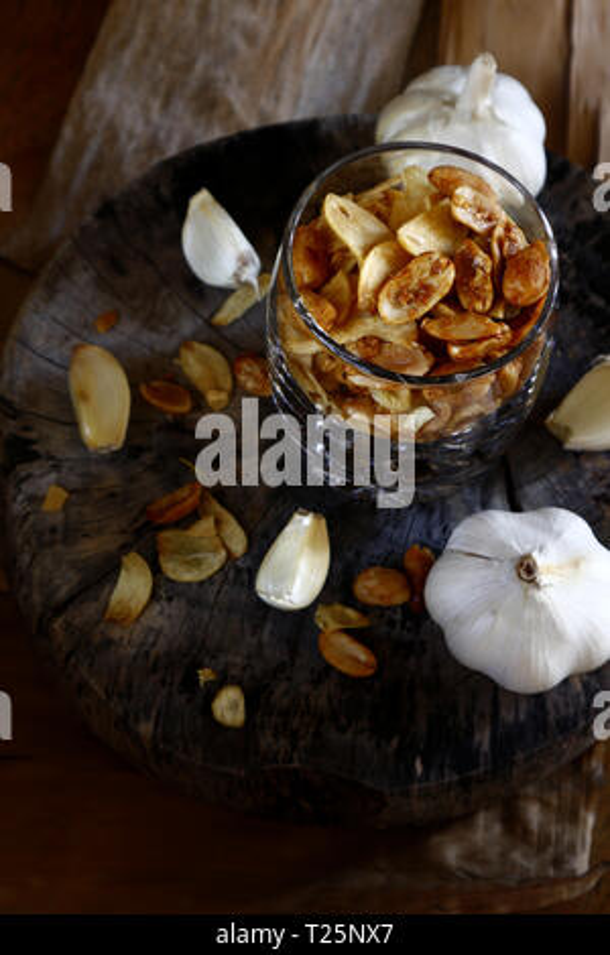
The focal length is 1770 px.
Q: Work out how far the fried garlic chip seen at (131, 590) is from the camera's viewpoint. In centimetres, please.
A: Its depth is about 49.3 centimetres.
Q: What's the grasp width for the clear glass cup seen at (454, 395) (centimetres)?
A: That'd be about 8.1 centimetres.
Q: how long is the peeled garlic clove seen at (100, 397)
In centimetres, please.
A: My estimate is 3.1 centimetres.
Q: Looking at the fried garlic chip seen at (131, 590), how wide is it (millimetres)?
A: Somewhere near 10 millimetres.
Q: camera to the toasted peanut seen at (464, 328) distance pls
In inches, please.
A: Close to 17.8 inches.
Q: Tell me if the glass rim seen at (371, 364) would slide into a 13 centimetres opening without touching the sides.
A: Yes.
